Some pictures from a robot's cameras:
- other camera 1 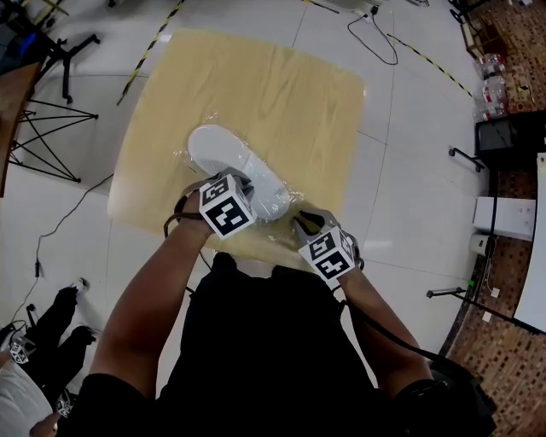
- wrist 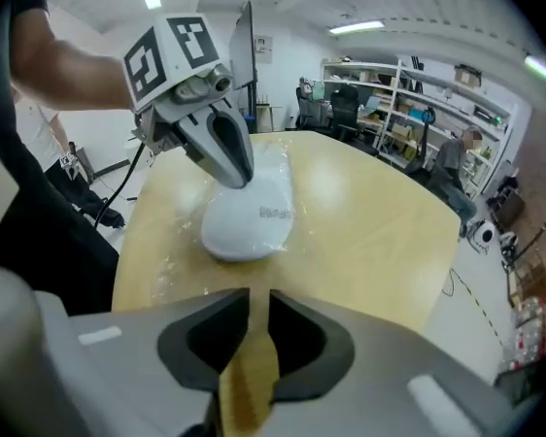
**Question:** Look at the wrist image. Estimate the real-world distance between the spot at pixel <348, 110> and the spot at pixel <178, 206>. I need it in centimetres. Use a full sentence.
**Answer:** A string stretched from the spot at pixel <348, 110> to the spot at pixel <178, 206> would measure 212.5 cm.

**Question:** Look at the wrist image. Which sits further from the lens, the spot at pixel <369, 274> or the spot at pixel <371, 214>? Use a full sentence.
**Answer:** Between the spot at pixel <369, 274> and the spot at pixel <371, 214>, the one that lies farther from the camera is the spot at pixel <371, 214>.

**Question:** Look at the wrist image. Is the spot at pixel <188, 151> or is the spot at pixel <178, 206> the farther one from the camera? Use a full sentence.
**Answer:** Comparing the spot at pixel <188, 151> with the spot at pixel <178, 206>, the object at greater depth is the spot at pixel <178, 206>.

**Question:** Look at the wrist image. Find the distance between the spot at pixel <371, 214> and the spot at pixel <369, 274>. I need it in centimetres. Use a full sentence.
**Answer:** The actual distance between the spot at pixel <371, 214> and the spot at pixel <369, 274> is close to 10.4 cm.

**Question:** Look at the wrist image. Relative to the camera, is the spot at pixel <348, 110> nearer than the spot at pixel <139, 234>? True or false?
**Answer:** false

